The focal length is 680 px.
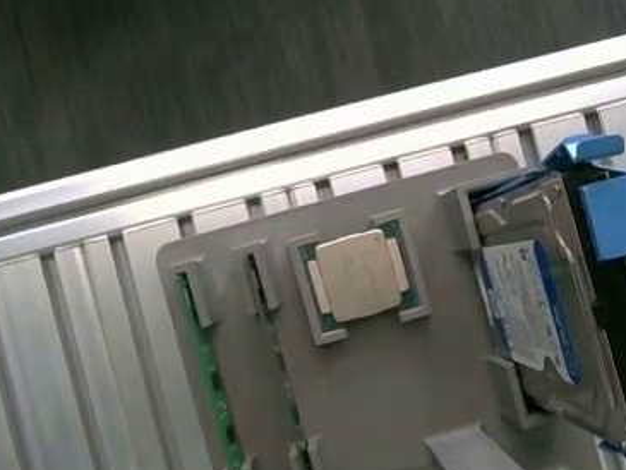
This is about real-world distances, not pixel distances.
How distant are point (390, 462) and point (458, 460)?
0.167 ft

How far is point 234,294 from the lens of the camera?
371mm

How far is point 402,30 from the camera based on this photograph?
1257mm

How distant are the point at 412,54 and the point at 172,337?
3.267 feet

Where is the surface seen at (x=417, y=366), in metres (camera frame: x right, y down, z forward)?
(0.058, 0.072, 0.368)

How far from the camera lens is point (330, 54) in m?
1.252

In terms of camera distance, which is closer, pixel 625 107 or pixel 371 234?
pixel 371 234

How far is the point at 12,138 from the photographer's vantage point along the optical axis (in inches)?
48.57

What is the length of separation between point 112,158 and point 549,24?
2.774 feet

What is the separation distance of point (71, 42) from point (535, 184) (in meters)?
1.176

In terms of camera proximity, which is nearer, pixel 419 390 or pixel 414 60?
pixel 419 390

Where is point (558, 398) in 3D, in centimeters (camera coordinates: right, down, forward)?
(10.6, 7.1, 28.5)

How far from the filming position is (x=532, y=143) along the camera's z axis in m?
0.387

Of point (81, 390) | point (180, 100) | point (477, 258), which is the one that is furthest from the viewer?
point (180, 100)

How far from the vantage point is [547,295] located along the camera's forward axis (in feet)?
0.864

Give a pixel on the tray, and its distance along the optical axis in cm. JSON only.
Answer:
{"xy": [448, 367], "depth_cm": 36.8}

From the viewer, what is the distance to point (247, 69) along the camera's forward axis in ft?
4.095

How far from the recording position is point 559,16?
1262 mm

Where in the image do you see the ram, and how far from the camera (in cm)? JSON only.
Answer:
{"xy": [194, 311], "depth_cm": 35.2}
